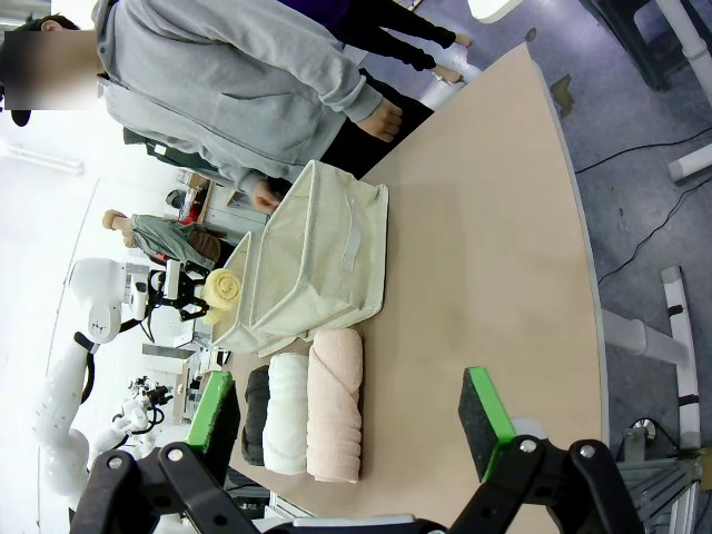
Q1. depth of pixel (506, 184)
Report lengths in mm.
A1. Approx. 412 mm.

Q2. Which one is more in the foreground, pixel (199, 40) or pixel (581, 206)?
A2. Pixel (581, 206).

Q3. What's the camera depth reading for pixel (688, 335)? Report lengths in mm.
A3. Approx. 816 mm.

